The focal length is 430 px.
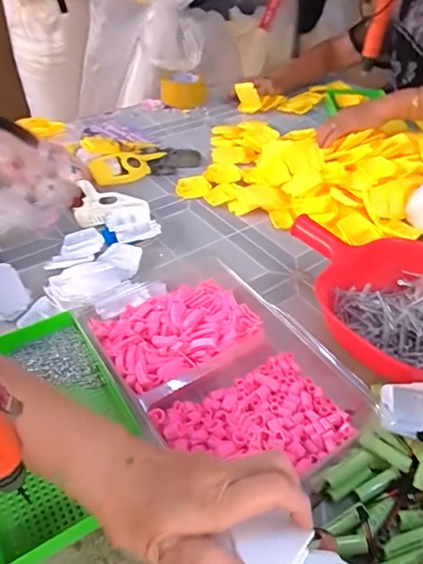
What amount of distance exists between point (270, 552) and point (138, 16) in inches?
50.16

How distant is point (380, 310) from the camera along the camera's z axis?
1.693 feet

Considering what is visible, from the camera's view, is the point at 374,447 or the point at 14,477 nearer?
the point at 14,477

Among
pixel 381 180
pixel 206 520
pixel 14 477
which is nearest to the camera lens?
pixel 206 520

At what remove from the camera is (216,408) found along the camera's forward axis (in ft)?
1.449

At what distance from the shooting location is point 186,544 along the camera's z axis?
25.1 centimetres

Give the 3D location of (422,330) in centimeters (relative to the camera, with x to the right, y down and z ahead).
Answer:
(25.3, 5.9, 49.7)

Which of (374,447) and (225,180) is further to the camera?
(225,180)

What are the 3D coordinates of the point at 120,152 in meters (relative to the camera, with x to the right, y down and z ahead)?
(-0.174, -0.248, 0.853)

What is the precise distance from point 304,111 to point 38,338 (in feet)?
2.932

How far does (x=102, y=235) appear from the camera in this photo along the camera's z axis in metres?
0.670

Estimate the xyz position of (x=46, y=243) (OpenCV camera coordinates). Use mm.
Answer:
(-259, -58, 692)

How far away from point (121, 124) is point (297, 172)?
1.511 feet

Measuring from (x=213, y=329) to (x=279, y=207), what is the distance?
321mm

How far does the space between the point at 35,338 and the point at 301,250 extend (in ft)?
1.349

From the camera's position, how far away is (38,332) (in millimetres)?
520

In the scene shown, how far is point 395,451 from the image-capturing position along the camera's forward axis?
1.325ft

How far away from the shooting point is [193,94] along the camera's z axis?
115.1 cm

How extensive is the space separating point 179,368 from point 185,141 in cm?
65.1

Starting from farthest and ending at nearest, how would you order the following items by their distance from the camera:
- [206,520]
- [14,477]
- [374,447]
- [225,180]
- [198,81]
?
[198,81]
[225,180]
[374,447]
[14,477]
[206,520]

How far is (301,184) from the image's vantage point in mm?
761

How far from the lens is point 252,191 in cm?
77.9
